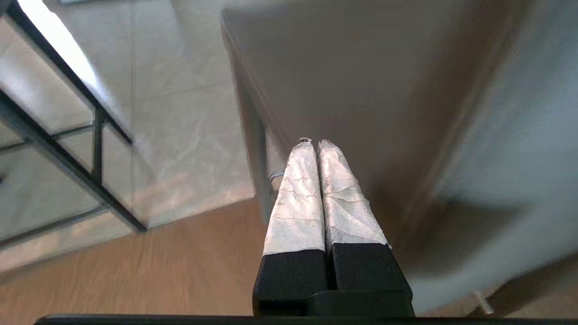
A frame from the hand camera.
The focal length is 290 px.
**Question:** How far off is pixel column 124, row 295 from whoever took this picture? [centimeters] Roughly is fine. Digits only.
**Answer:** 71

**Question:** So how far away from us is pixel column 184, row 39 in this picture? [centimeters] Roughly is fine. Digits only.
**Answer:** 151

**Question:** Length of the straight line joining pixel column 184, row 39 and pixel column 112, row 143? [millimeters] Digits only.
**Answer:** 756

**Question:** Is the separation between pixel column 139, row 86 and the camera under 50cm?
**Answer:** No

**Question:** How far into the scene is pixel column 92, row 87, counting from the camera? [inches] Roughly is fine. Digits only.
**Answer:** 49

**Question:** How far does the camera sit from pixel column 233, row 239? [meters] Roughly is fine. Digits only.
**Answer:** 0.81

